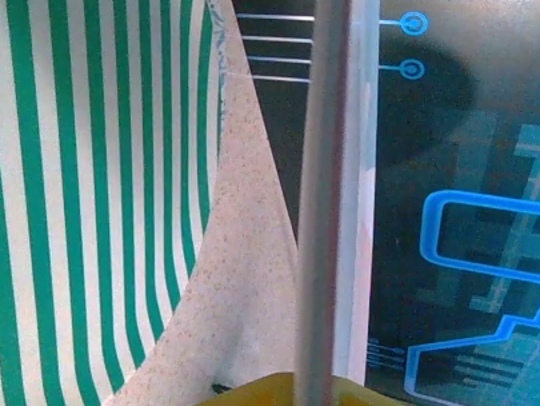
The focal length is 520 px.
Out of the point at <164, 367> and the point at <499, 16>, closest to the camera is the point at <499, 16>.
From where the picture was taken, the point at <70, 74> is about 8.8 inches away.
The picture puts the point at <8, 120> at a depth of 7.9 inches.
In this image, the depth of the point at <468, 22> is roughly 12.4 inches.
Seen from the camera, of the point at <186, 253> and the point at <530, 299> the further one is the point at <530, 299>.
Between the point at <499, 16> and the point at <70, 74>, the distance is 9.6 inches.
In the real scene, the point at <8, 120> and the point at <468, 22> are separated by 10.3 inches, point to point.
